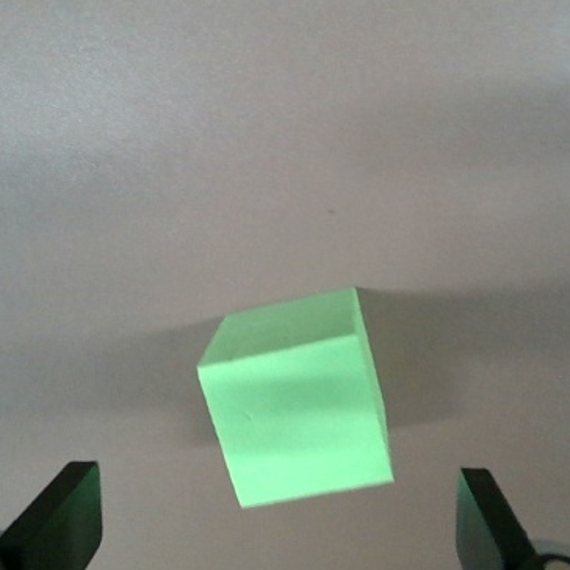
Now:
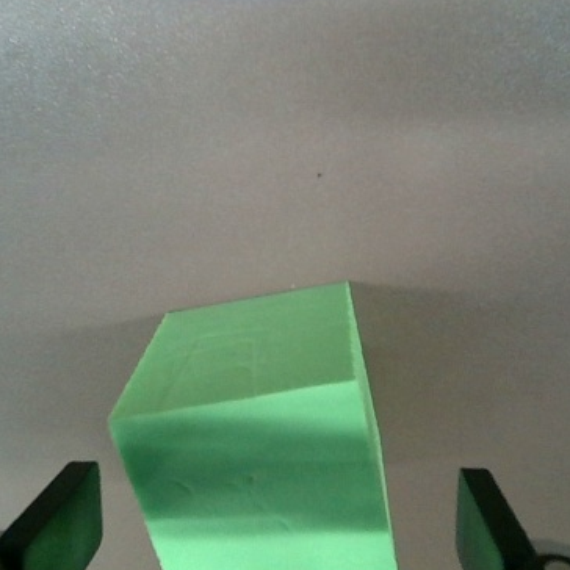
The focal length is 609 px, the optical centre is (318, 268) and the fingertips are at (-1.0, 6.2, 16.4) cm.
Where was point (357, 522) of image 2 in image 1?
[363, 438]
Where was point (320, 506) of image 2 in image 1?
[337, 427]
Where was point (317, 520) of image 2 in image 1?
[335, 438]
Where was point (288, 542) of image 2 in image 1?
[316, 455]
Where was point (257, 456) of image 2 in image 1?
[294, 392]
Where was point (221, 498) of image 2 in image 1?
[271, 423]
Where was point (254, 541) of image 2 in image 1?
[293, 455]
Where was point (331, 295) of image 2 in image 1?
[343, 293]
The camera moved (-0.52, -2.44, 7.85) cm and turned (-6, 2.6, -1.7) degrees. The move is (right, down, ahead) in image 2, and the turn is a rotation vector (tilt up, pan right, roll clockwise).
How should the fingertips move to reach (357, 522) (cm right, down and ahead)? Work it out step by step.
Same point in image 1: (363, 438)
Lens distortion: small
Corrected for the turn = (363, 438) rotated by (6, -2.6, 1.7) degrees = (331, 371)
Disparity in y = 371 − 522 = -151 px
Pixels from centre = 371 − 268 = 103 px
Depth = (focal length × move down − pixels from centre × move ahead) ÷ disparity = (609 × (-2.44) − 103 × 7.85) ÷ (-151) = (-1485.96 − 808.55) ÷ (-151) = -2294.51 ÷ (-151) = 15.2 cm
Right of the camera = (x − centre x) × depth ÷ focal length = (357 − 318) × 15.2 ÷ 609 = 1.0 cm
Down from the camera = (y − centre y) × depth ÷ focal length = (522 − 268) × 15.2 ÷ 609 = 6.3 cm
Offset = (right, down, depth) − fingertips = (1.0, 6.3, 15.2) − (-1.0, 6.2, 16.4) = (2.0, 0.1, -1.2) cm
Between the fingers? maybe
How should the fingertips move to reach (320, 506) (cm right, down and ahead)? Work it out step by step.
Same point in image 1: (337, 427)
Lens distortion: small
Corrected for the turn = (337, 427) rotated by (6, -2.6, 1.7) degrees = (306, 361)
Disparity in y = 361 − 506 = -145 px
Pixels from centre = 361 − 268 = 93 px
Depth = (focal length × move down − pixels from centre × move ahead) ÷ disparity = (609 × (-2.44) − 93 × 7.85) ÷ (-145) = (-1485.96 − 730.05) ÷ (-145) = -2216.01 ÷ (-145) = 15.3 cm
Right of the camera = (x − centre x) × depth ÷ focal length = (320 − 318) × 15.3 ÷ 609 = 0.1 cm
Down from the camera = (y − centre y) × depth ÷ focal length = (506 − 268) × 15.3 ÷ 609 = 6.0 cm
Offset = (right, down, depth) − fingertips = (0.1, 6.0, 15.3) − (-1.0, 6.2, 16.4) = (1.1, -0.2, -1.1) cm
Between the fingers? yes
